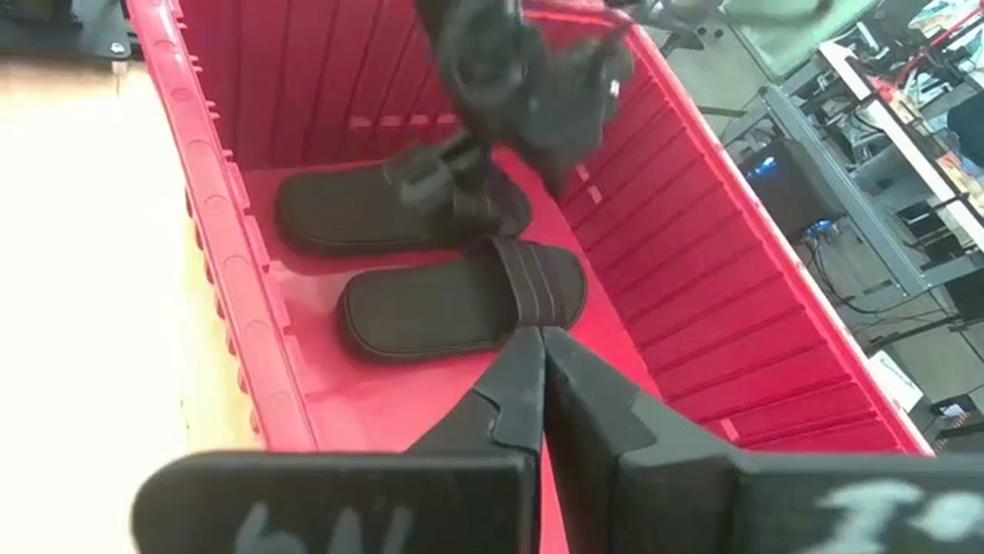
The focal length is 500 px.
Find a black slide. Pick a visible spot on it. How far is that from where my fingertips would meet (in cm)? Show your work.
Where the fingertips would meet: at (541, 362), depth ≈ 10.9 cm
Black slide: at (438, 310), depth ≈ 45.7 cm
Forward = object depth - fingertip depth = 45.7 - 10.9 = 34.8 cm
Right of the fingertips ≈ -6.0 cm
Down from the fingertips ≈ 1.2 cm
Total distance = √(forward² + right² + down²) = √(34.8² + (-6.0)² + 1.2²) = 35.3 cm
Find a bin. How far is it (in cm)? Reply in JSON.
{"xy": [299, 86], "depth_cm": 40.6}
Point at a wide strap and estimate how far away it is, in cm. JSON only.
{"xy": [531, 274], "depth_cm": 48.7}
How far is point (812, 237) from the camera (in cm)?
273.2
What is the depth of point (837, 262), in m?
2.867
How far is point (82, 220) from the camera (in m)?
0.384
